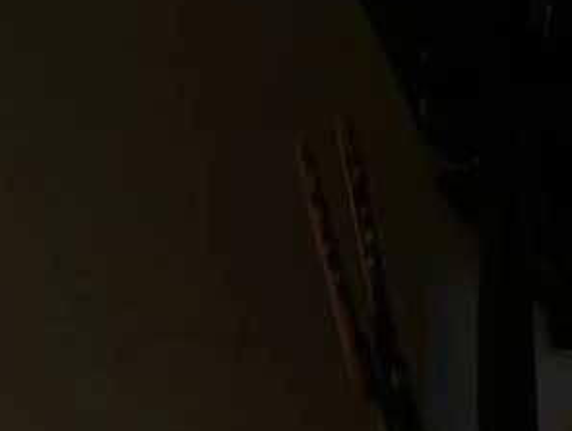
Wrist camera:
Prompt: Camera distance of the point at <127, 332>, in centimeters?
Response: Roughly 11.2cm.

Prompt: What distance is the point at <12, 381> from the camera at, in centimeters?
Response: Roughly 10.4cm.

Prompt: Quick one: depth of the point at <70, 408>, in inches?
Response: Roughly 4.1in.

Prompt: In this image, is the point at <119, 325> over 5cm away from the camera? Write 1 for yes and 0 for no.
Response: 1

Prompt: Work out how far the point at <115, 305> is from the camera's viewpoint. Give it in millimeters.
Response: Roughly 113mm.

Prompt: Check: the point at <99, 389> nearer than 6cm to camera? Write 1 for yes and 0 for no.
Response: 0

